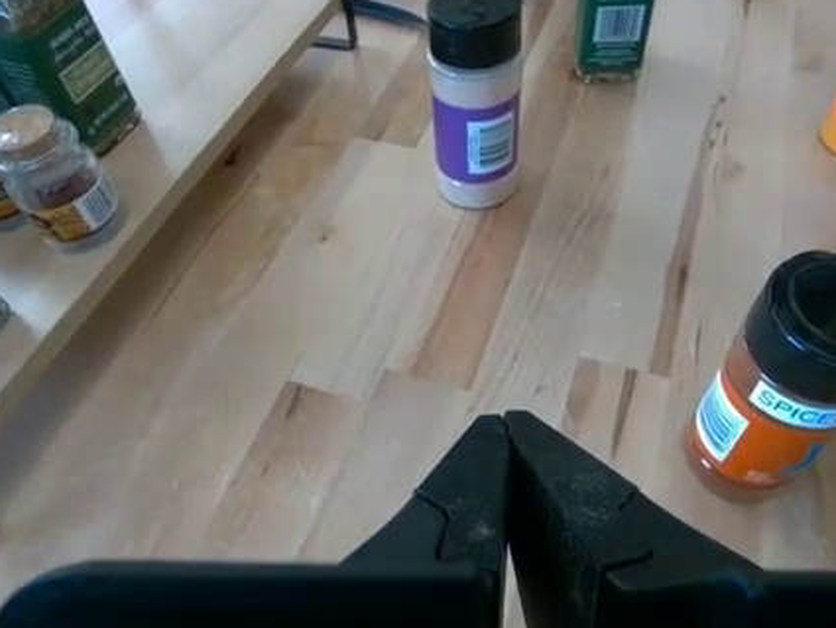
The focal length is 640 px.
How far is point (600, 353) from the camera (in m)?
0.31
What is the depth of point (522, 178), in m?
0.39
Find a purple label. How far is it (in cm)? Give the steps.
Location: (478, 132)
Edge pixels: (435, 142), (515, 136)
Apparent size = sqrt((515 - 435)^2 + (142 - 136)^2) = 80 px
Real size: about 4.3 cm
Depth = focal length * real size / apparent size = 640 * 4.3 / 80 = 34.4 cm
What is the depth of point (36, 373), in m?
0.28
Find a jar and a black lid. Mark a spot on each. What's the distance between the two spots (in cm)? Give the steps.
Jar: pixel (59, 186), depth: about 28.6 cm
Black lid: pixel (475, 4), depth: about 29.4 cm
Difference across the image: about 20.7 cm
Depth difference = 29.4 - 28.6 = 0.8 cm
Distance = sqrt(difference across the image^2 + depth difference^2) = sqrt(20.7^2 + 0.8^2) = 20.7 cm
